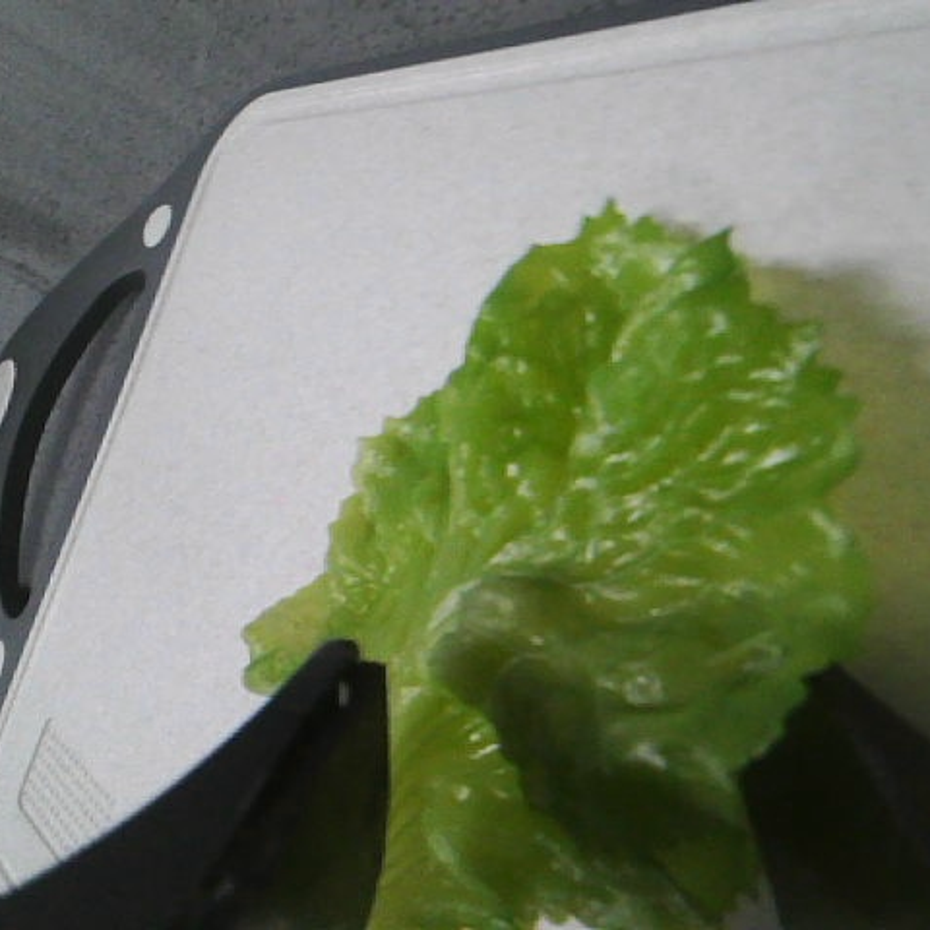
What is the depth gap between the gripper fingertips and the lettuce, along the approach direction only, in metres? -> 0.015
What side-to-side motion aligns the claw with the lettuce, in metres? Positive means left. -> -0.004
